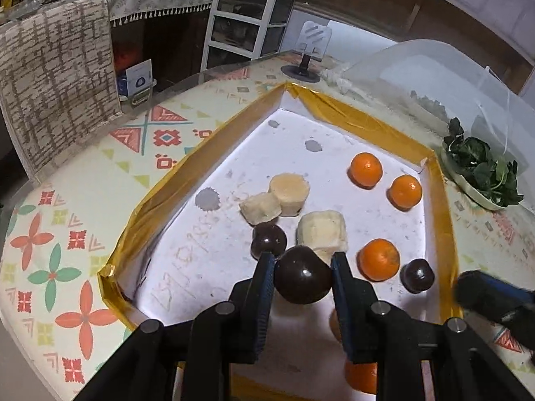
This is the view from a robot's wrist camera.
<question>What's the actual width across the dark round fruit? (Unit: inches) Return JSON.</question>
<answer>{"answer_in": 1.2}</answer>
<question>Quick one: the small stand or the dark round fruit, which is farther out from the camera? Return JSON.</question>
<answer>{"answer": "small stand"}</answer>
